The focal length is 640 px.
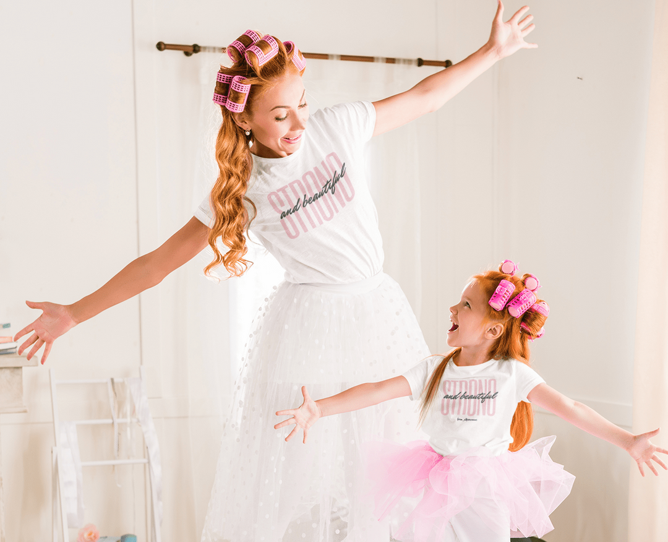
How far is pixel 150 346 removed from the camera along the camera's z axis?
267 centimetres

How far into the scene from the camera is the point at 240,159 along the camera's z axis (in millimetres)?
1290

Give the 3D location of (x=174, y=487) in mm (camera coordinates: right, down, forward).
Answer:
(-678, 920, 2705)

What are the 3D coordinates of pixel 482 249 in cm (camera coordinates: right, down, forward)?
(71, -11, 305)

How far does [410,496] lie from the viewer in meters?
1.34

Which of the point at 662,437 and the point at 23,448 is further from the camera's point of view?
the point at 23,448

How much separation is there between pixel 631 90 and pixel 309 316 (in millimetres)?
1626

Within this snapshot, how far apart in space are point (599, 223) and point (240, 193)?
1657 mm

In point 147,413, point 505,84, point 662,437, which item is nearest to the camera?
point 662,437

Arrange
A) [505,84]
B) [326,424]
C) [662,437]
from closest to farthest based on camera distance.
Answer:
[326,424] → [662,437] → [505,84]

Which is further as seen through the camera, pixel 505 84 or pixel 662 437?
pixel 505 84

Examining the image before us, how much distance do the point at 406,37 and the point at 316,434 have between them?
7.09 feet

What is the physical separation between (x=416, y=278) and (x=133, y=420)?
1.34 metres

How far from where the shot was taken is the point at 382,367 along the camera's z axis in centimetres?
139

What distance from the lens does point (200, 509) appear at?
8.71ft

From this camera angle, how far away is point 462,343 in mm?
1437

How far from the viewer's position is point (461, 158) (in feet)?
9.89

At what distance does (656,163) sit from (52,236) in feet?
7.43

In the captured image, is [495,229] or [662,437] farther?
[495,229]

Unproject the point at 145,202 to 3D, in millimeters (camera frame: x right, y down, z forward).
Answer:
(-789, -288, 2656)

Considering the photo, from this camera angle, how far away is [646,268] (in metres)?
2.08

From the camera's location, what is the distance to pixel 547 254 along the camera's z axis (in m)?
2.73

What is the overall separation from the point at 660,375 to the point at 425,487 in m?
1.08
